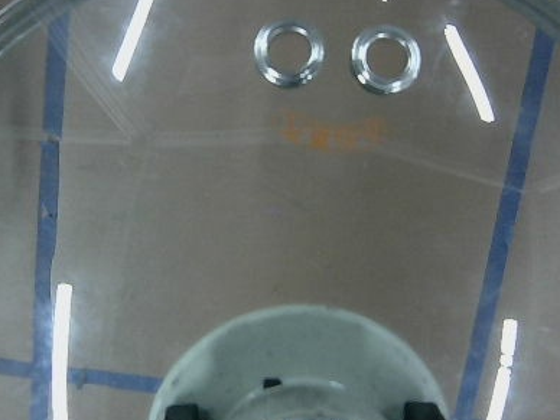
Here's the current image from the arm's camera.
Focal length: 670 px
How much farther into the scene does the spot at pixel (433,214) lie than the spot at pixel (169,380)? Answer in mm. Return JSON. -> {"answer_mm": 184}
What's the depth of the spot at pixel (423,75) in this frame? Answer in mm. Return JSON. -> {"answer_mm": 324}
Can you tell how far the spot at pixel (248,172) is from the camera? Answer in mm. Return JSON. -> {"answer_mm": 340}
